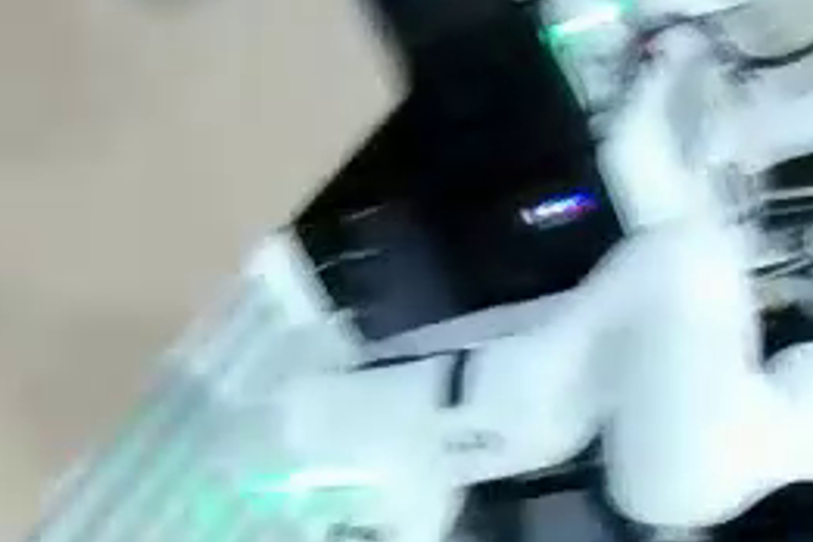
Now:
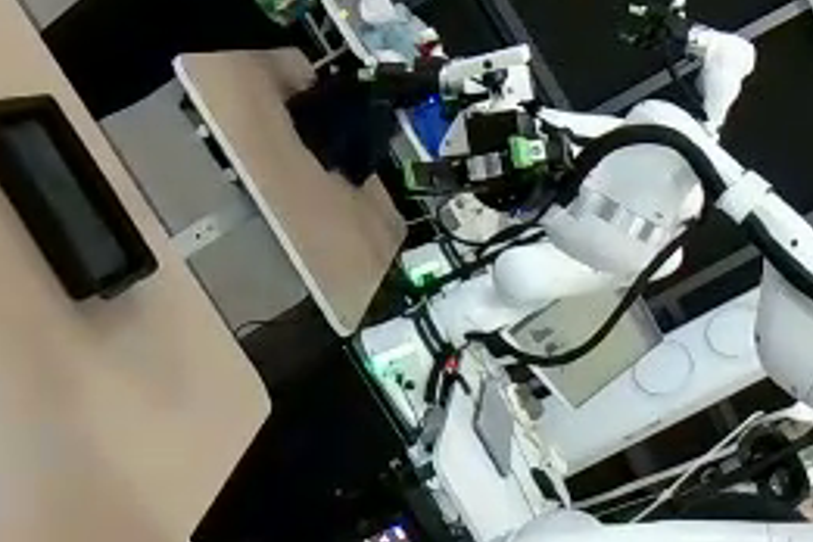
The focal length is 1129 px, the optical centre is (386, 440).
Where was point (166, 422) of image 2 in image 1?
[242, 124]
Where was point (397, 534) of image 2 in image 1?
[564, 207]
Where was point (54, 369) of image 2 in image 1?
[91, 65]
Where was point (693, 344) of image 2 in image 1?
out of view
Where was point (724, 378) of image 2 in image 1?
out of view
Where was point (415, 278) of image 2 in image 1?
out of view
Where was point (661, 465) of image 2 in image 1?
out of view
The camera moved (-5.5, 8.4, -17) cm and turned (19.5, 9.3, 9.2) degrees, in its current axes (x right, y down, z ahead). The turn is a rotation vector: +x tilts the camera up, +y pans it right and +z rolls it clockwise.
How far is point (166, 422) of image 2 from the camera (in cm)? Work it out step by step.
Match in image 1: (242, 124)
Lens distortion: too large to triangulate
Depth ≈ 92.4 cm
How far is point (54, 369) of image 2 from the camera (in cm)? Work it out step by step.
Match in image 1: (91, 65)
Lens distortion: too large to triangulate
Depth ≈ 80.1 cm
